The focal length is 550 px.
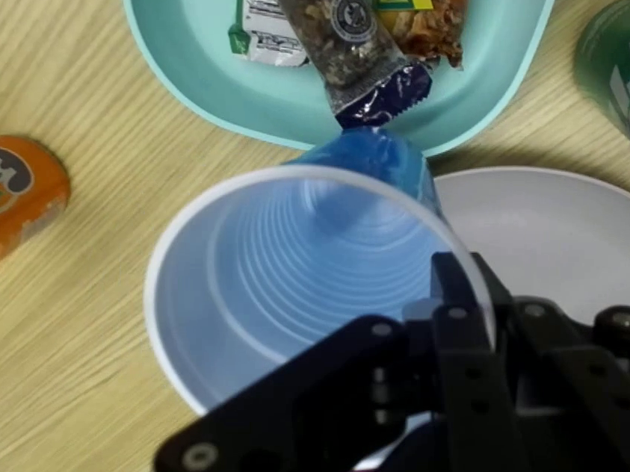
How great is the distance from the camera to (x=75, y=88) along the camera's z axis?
0.312 meters

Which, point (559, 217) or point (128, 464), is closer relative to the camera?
point (559, 217)

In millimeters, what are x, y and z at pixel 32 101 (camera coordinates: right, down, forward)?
(-156, -75, 319)

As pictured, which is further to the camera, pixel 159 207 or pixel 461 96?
pixel 159 207

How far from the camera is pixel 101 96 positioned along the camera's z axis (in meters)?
0.311

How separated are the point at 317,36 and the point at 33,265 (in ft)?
0.838

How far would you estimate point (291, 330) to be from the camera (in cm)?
20.1

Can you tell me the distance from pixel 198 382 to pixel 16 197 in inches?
7.15

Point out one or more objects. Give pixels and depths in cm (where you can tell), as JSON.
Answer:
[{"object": "blue cup", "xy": [297, 266]}, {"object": "turquoise bowl", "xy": [193, 56], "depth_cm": 27.8}]

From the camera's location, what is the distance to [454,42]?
0.240 m

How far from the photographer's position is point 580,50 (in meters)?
0.247

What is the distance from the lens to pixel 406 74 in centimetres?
22.2

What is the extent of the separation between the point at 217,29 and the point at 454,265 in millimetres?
192

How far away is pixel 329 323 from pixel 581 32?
0.184 metres

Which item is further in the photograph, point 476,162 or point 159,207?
point 159,207

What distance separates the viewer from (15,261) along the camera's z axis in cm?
36.8

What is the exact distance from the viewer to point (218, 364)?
178 mm

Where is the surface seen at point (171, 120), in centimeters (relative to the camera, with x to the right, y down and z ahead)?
(-7.8, -6.4, 30.9)
